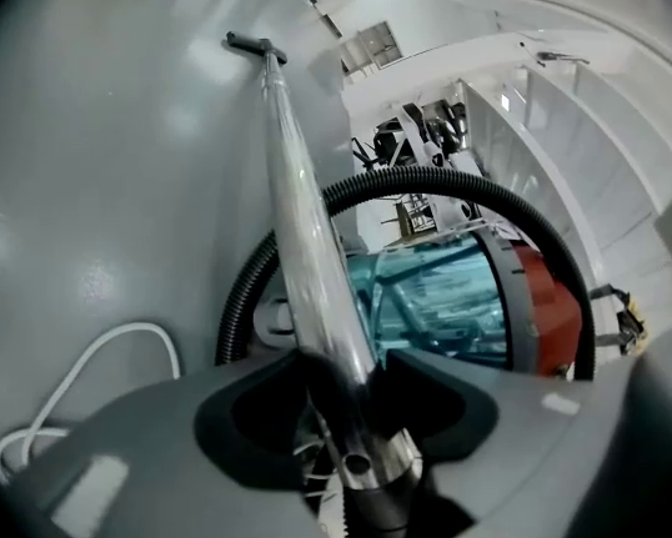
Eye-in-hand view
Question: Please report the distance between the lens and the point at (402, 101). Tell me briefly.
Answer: Roughly 78.2 cm from the viewpoint.

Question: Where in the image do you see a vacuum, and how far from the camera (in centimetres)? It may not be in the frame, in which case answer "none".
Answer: (464, 307), 18.5 cm

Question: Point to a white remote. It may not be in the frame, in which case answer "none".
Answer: none

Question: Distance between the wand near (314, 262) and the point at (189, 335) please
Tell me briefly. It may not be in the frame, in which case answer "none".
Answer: roughly 21.0 cm

